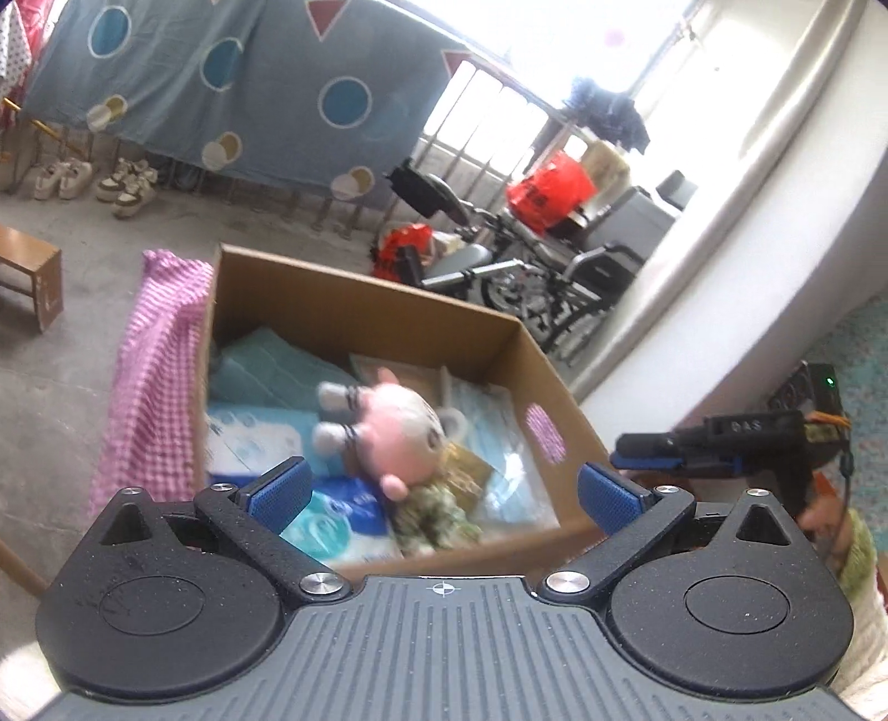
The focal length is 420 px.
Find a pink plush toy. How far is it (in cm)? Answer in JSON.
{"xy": [399, 439], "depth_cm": 31.7}
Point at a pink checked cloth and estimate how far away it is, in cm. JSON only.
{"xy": [146, 449], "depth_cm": 24.1}
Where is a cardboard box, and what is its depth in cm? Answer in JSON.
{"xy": [334, 314], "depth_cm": 39.0}
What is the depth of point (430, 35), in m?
1.200
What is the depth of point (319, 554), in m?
0.241
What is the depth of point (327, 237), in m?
1.693
